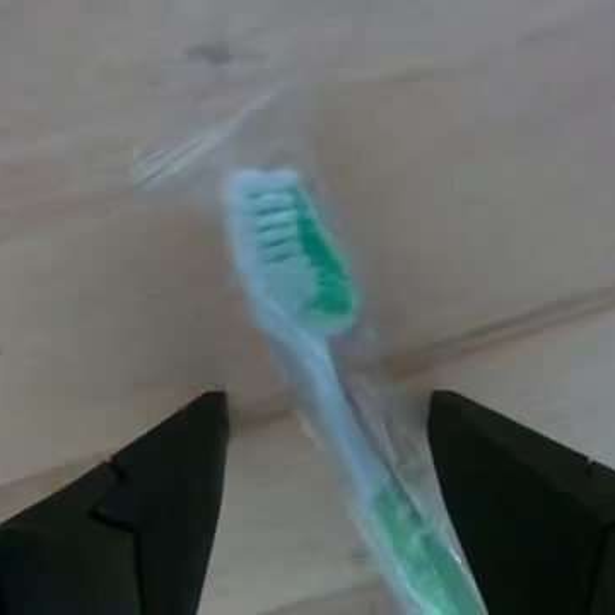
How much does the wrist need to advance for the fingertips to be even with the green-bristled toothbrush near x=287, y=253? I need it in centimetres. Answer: About 0.7 centimetres along the axis.
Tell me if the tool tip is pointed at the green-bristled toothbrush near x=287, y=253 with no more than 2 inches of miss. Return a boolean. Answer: True
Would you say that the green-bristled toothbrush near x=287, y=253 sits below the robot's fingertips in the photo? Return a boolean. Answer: False.
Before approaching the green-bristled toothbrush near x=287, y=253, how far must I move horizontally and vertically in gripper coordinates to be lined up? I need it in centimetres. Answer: You'd move 0.8 centimetres left and 3.0 centimetres up.
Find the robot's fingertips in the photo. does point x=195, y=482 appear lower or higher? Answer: In the photo, point x=195, y=482 appears lower than the robot's fingertips.
